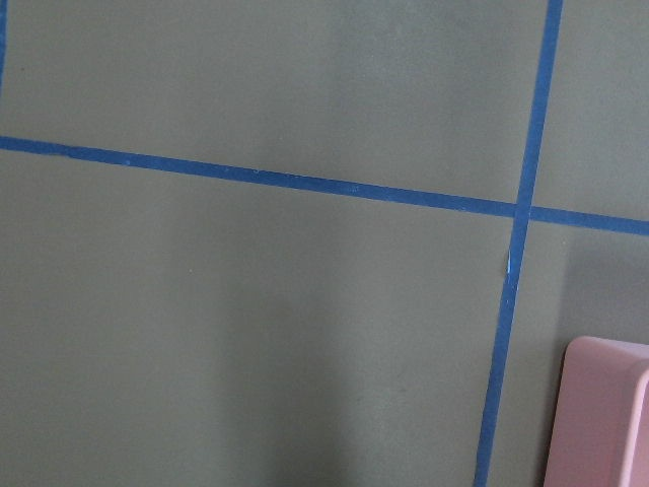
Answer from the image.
Input: Let me know the depth of the point at (x=273, y=204). Answer in inches. Tell me briefly.
Output: About 13.5 inches.
Input: Quick one: depth of the point at (x=264, y=158) in inches? Answer in a sentence.
Output: The point at (x=264, y=158) sits about 13.5 inches away.
Input: How far does the point at (x=60, y=50) lie from the point of view of this shot in inches? Tell me briefly.
Output: About 13.9 inches.
Input: Estimate how far from the lens the point at (x=56, y=150) is. Answer in inches. Tell me briefly.
Output: Depth: 14.0 inches.
Input: Please tell me the depth of the point at (x=155, y=308) as seen from the camera. Answer in inches. Tell me briefly.
Output: Maybe 13.9 inches.
Input: I need the actual distance from the point at (x=56, y=150) to the point at (x=343, y=65), not the on-screen one. Answer in inches. Answer in a sentence.
Output: They're about 8.9 inches apart.
